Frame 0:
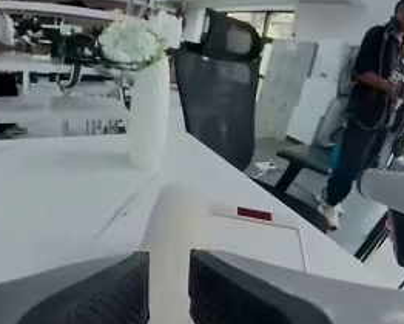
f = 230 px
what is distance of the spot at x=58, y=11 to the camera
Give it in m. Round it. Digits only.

1.1

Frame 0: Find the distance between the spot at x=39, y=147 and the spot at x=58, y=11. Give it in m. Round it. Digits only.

1.3

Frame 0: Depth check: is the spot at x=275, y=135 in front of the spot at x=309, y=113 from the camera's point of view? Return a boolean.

False

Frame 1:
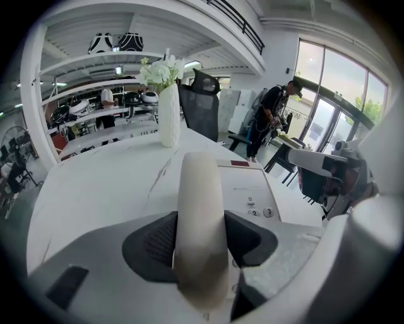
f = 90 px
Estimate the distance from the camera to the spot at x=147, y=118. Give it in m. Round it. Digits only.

1.9

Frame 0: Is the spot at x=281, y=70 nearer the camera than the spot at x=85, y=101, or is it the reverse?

spot at x=85, y=101

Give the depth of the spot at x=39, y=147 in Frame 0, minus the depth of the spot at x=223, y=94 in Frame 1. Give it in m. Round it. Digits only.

-2.7

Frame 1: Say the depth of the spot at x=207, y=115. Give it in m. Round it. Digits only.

0.8

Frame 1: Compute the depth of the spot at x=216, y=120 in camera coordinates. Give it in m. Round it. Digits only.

0.9

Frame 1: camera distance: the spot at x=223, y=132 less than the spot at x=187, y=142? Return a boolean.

False

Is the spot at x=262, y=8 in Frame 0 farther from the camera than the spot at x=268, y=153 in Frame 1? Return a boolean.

True

